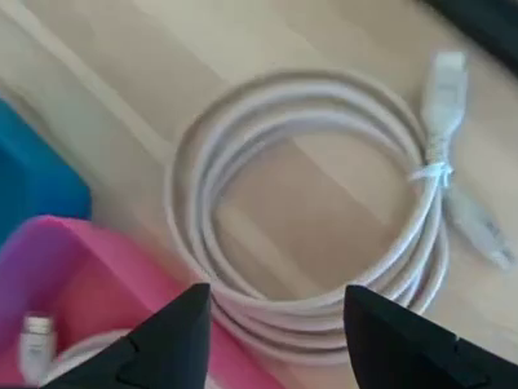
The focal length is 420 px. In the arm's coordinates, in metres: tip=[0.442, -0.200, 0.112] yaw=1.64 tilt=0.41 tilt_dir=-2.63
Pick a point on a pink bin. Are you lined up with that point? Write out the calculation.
Pink bin: pixel (67, 270)
Where the gripper would land: (303, 266)
Gap right in the image ≈ -0.139 m
Gap up in the image ≈ -0.004 m
Image right, in the arm's axes = (cos(yaw), sin(yaw)) = (cos(1.64), sin(1.64)) = (-0.069, 0.998)
Image up, in the arm's axes = (-sin(yaw), cos(yaw)) = (-0.998, -0.069)
Move = gap right × image right + gap up × image up = -0.139 × (-0.069, 0.998) + (-0.004) × (-0.998, -0.069) = (0.014, -0.138) m
Goal = tip + move = (0.442, -0.200) + (0.014, -0.138) = (0.456, -0.338) m
Distance to move = √(0.014² + (-0.138)²) = 0.139 m
Lined up (within 0.02 m)? 0.139 ≥ 0.02, so no
